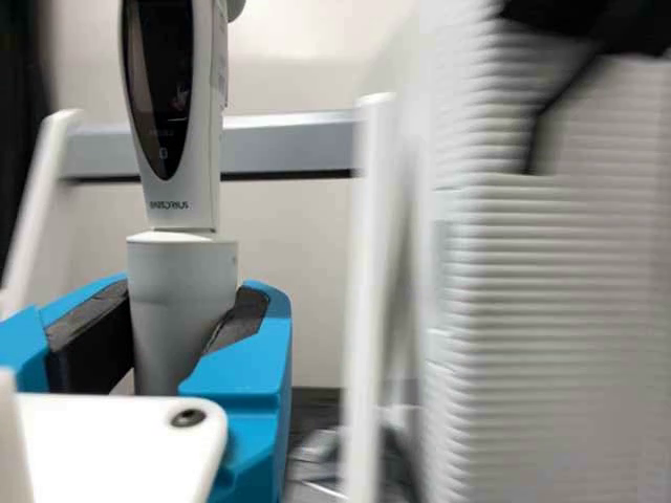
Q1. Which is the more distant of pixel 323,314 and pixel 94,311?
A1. Pixel 323,314.

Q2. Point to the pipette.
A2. 176,199

